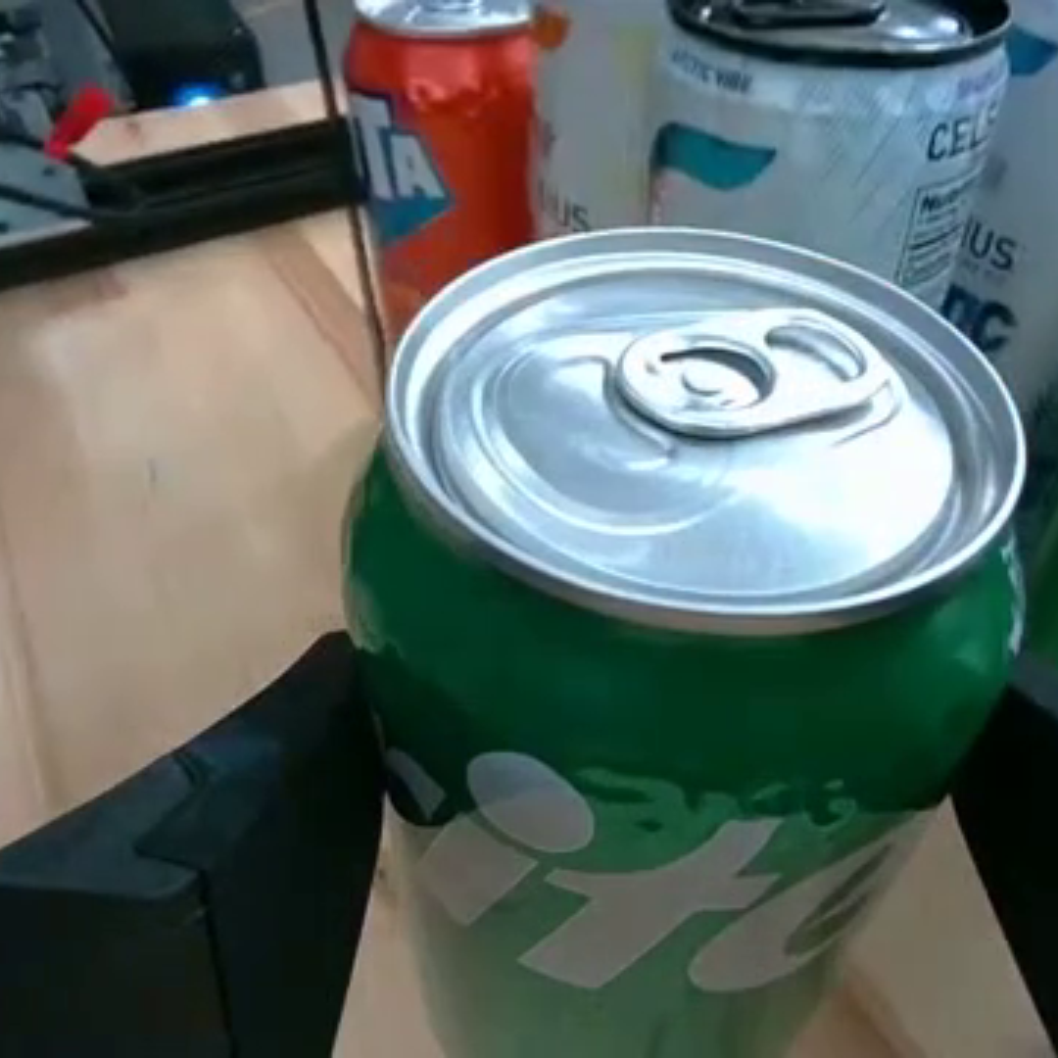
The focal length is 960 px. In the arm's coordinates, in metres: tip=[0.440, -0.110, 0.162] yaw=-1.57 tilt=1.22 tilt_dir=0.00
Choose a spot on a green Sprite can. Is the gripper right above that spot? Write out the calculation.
Green Sprite can: pixel (683, 574)
Going straight down, the gripper lands at: (694, 685)
Gap right in the picture ≈ -0.004 m
Gap up in the picture ≈ -0.019 m (measured parallel to the ground, though from here the point appears above the landing spot)
Picture right, in the arm's axes = (cos(yaw), sin(yaw)) = (cos(-1.57), sin(-1.57)) = (0.001, -1.000)
Picture up, in the arm's axes = (-sin(yaw), cos(yaw)) = (1.000, 0.001)
Move = gap right · picture right + gap up · picture up = -0.004 · (0.001, -1.000) + (-0.019) · (1.000, 0.001) = (-0.019, 0.004) m
Target = tip + move = (0.440, -0.110) + (-0.019, 0.004) = (0.421, -0.106) m
Length of the move = √((-0.019)² + 0.004²) = 0.019 m
Lined up (within 0.02 m)? 0.019 < 0.02, so yes
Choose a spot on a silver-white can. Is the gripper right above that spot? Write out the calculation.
Silver-white can: pixel (827, 104)
Going straight down, the gripper lands at: (694, 685)
Gap right in the picture ≈ 0.022 m
Gap up in the picture ≈ 0.070 m
Picture right, in the arm's axes = (cos(yaw), sin(yaw)) = (cos(-1.57), sin(-1.57)) = (0.001, -1.000)
Picture up, in the arm's axes = (-sin(yaw), cos(yaw)) = (1.000, 0.001)
Move = gap right · picture right + gap up · picture up = 0.022 · (0.001, -1.000) + 0.070 · (1.000, 0.001) = (0.070, -0.022) m
Target = tip + move = (0.440, -0.110) + (0.070, -0.022) = (0.510, -0.132) m
Length of the move = √(0.070² + (-0.022)²) = 0.073 m
Lined up (within 0.02 m)? 0.073 ≥ 0.02, so no
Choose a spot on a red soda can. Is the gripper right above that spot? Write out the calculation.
Red soda can: pixel (442, 54)
Going straight down, the gripper lands at: (694, 685)
Gap right in the picture ≈ -0.050 m
Gap up in the picture ≈ 0.189 m
Picture right, in the arm's axes = (cos(yaw), sin(yaw)) = (cos(-1.57), sin(-1.57)) = (0.001, -1.000)
Picture up, in the arm's axes = (-sin(yaw), cos(yaw)) = (1.000, 0.001)
Move = gap right · picture right + gap up · picture up = -0.050 · (0.001, -1.000) + 0.189 · (1.000, 0.001) = (0.189, 0.050) m
Target = tip + move = (0.440, -0.110) + (0.189, 0.050) = (0.629, -0.060) m
Length of the move = √(0.189² + 0.050²) = 0.196 m
Lined up (within 0.02 m)? 0.196 ≥ 0.02, so no
